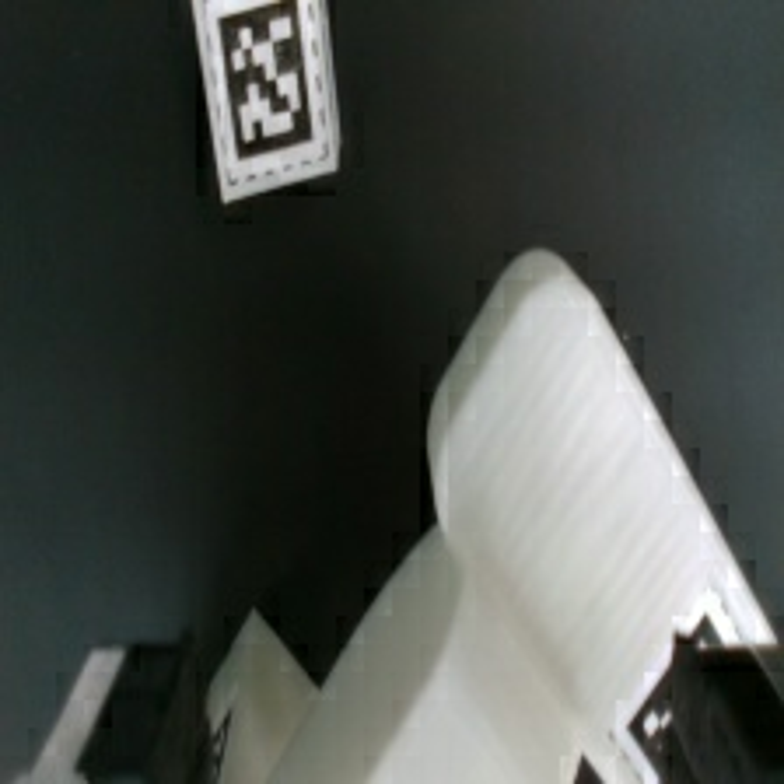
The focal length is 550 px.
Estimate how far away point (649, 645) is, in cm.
10.6
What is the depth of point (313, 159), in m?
0.144
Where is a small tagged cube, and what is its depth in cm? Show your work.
Position in the image: (264, 64)
Endpoints: (207, 101), (335, 83)
Apparent span = √((335 - 207)² + (101 - 83)²) = 129 px
Actual span ≈ 3.2 cm
Depth = focal length · actual span / apparent span = 550 · 3.2 / 129 = 13.6 cm
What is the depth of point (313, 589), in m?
0.203
